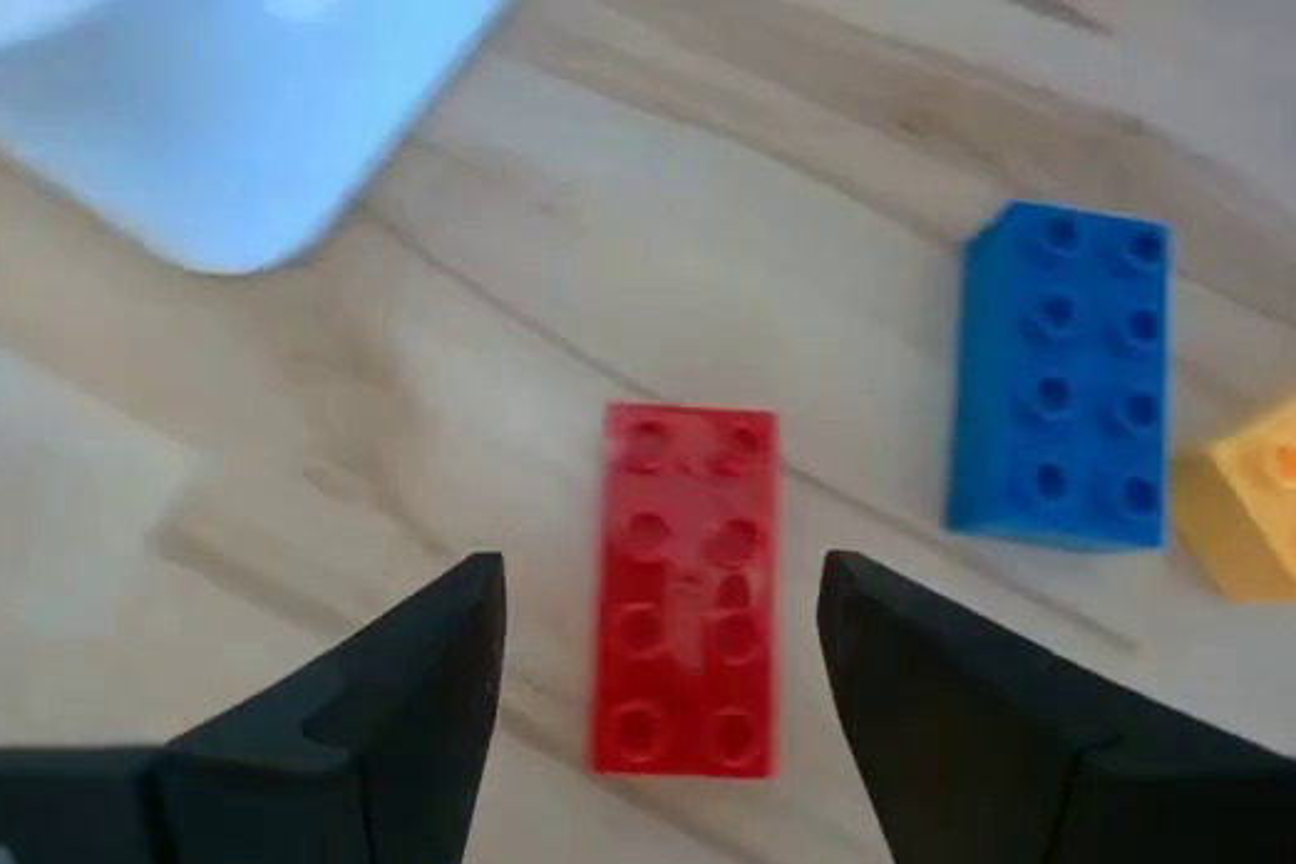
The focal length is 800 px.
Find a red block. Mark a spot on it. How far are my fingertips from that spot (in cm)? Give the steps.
Where the fingertips would meet: pixel (669, 588), depth ≈ 10.9 cm
Red block: pixel (684, 684), depth ≈ 13.5 cm
Forward = object depth − fingertip depth = 13.5 − 10.9 = 2.6 cm
Right of the fingertips ≈ 0.5 cm
Down from the fingertips ≈ 2.1 cm
Distance = √(forward² + right² + down²) = √(2.6² + 0.5² + 2.1²) = 3.4 cm
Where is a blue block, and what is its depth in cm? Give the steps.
Location: (1058, 445)
Opposite edges: (1053, 545), (1075, 213)
Span in the image = √((1075 − 1053)² + (545 − 213)²) = 333 px
Real span ≈ 6.3 cm
Distance = focal length × real span ÷ span in the image = 800 × 6.3 ÷ 333 = 15.1 cm
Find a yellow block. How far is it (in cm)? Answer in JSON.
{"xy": [1272, 487], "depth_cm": 14.3}
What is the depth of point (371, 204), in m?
0.17
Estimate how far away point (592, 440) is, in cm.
16.3
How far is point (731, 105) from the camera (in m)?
0.18
